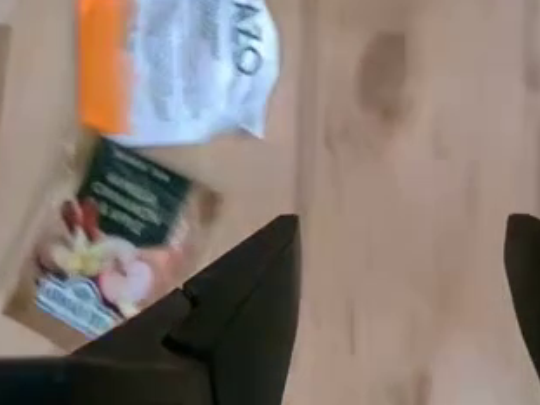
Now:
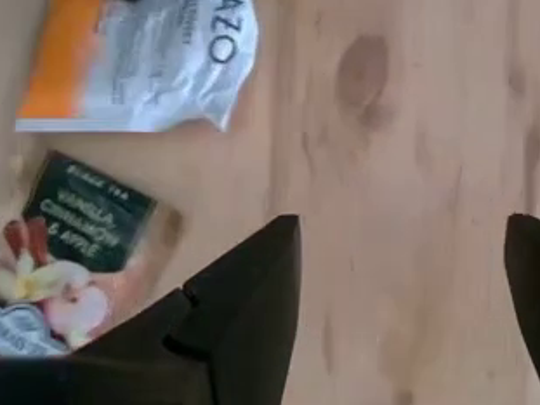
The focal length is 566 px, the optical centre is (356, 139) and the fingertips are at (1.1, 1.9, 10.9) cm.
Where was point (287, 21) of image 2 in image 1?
[310, 21]
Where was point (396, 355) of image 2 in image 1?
[416, 335]
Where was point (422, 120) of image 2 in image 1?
[441, 116]
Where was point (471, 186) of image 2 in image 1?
[488, 176]
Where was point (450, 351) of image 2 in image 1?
[467, 335]
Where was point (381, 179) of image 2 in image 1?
[401, 169]
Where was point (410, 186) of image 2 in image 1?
[429, 176]
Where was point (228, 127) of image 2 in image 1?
[262, 133]
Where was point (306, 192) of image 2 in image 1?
[330, 181]
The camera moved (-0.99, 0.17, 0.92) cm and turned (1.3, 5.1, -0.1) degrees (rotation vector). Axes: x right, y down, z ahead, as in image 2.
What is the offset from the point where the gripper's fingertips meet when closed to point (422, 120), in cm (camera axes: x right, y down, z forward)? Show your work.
In image 1: (441, 116)
Lens distortion: small
Corrected for the turn = (441, 116) rotated by (-1.3, -5.1, 0.1) degrees = (390, 129)
Shift in x = 390 - 422 = -32 px
Pixels from centre = 390 - 356 = 34 px
Depth = (focal length × move right - pixels from centre × move ahead) / shift = (566 × (-0.99) - 34 × 0.92) / (-32) = (-560.34 - 31.28) / (-32) = -591.62 / (-32) = 18.5 cm
Right of the camera = (x - centre x) × depth / focal length = (422 - 356) × 18.5 / 566 = 2.2 cm
Down from the camera = (y - centre y) × depth / focal length = (120 - 139) × 18.5 / 566 = -0.6 cm
Offset = (right, down, depth) - fingertips = (2.2, -0.6, 18.5) - (1.1, 1.9, 10.9) = (1.1, -2.5, 7.6) cm
Between the fingers? no
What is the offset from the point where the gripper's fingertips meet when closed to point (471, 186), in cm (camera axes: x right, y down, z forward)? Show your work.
In image 1: (488, 176)
Lens distortion: small
Corrected for the turn = (488, 176) rotated by (-1.3, -5.1, 0.1) degrees = (436, 188)
Shift in x = 436 - 471 = -35 px
Pixels from centre = 436 - 356 = 80 px
Depth = (focal length × move right - pixels from centre × move ahead) / shift = (566 × (-0.99) - 80 × 0.92) / (-35) = (-560.34 - 73.6) / (-35) = -633.94 / (-35) = 18.1 cm
Right of the camera = (x - centre x) × depth / focal length = (471 - 356) × 18.1 / 566 = 3.7 cm
Down from the camera = (y - centre y) × depth / focal length = (186 - 139) × 18.1 / 566 = 1.5 cm
Offset = (right, down, depth) - fingertips = (3.7, 1.5, 18.1) - (1.1, 1.9, 10.9) = (2.6, -0.4, 7.2) cm
Between the fingers? no
